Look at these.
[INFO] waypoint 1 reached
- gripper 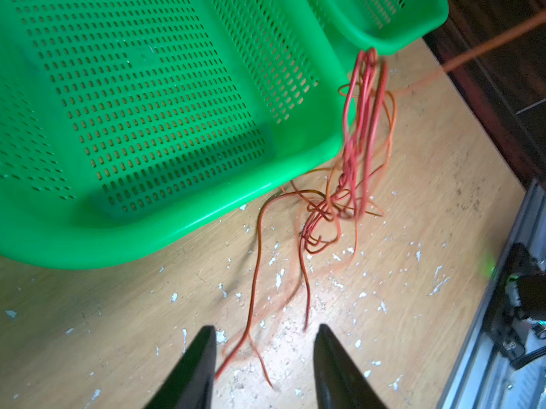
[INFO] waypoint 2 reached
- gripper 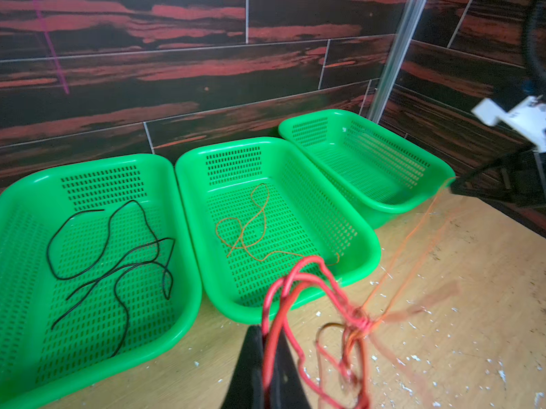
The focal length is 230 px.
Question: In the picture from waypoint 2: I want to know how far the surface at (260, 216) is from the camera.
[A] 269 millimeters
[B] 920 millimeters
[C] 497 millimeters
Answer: C

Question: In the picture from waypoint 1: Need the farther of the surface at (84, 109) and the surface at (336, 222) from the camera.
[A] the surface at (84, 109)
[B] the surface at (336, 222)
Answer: B

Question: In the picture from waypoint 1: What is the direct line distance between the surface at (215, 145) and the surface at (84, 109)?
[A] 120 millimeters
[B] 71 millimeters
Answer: A

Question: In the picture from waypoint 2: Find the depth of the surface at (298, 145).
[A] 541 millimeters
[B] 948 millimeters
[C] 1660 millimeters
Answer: A

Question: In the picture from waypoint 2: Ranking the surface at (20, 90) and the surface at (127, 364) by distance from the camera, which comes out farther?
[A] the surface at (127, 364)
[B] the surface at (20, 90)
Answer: B

